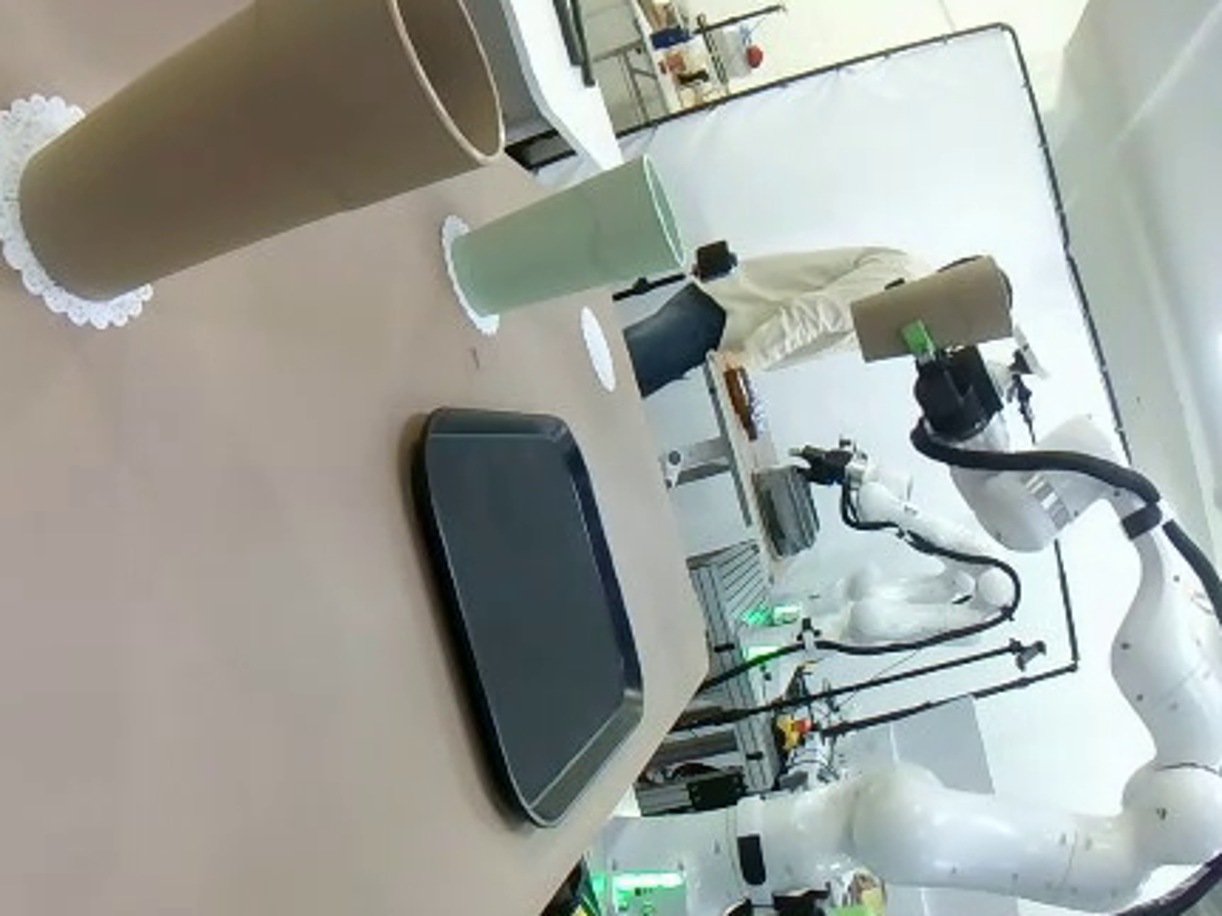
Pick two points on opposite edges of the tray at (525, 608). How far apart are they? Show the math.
Actual size ≈ 27.1 cm
Opposite edges: (480, 413), (582, 793)
Size in the image = √((582 − 480)² + (793 − 413)²) = 393 px
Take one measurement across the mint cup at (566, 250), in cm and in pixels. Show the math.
Actual size ≈ 7.3 cm
Opposite edges: (549, 195), (579, 290)
Size in the image = √((579 − 549)² + (290 − 195)²) = 100 px
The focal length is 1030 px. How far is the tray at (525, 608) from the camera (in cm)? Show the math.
Distance = focal length × actual size ÷ size in the image = 1030 × 27.1 ÷ 393 = 71.0 cm
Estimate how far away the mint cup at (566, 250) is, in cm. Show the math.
Distance = focal length × actual size ÷ size in the image = 1030 × 7.3 ÷ 100 = 75.2 cm
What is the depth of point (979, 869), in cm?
97.0
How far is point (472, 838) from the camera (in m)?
0.54
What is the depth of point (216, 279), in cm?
42.5
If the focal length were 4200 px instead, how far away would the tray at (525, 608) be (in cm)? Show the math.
Distance = focal length × actual size ÷ size in the image = 4200 × 27.1 ÷ 393 = 289.6 cm
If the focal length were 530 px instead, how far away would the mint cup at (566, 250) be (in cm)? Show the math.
Distance = focal length × actual size ÷ size in the image = 530 × 7.3 ÷ 100 = 38.7 cm
